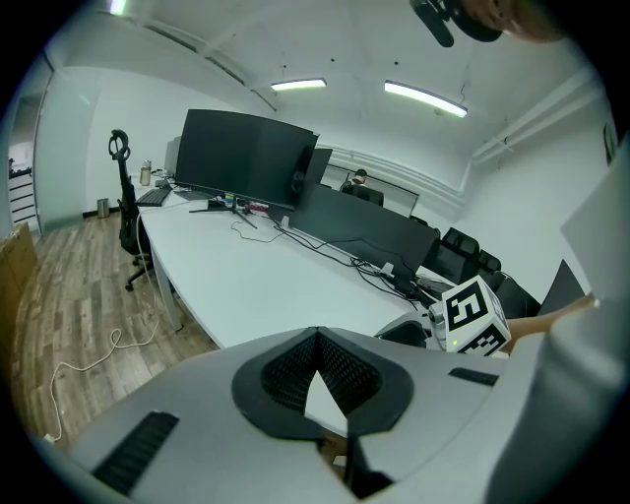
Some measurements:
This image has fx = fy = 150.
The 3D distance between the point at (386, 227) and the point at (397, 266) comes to 0.17 m.
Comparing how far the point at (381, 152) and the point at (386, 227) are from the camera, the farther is the point at (381, 152).
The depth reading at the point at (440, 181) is 2.06 m.
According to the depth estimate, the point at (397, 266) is 0.59 m from the camera.
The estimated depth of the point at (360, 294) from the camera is 0.42 m.
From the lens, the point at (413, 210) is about 2.84 m away.
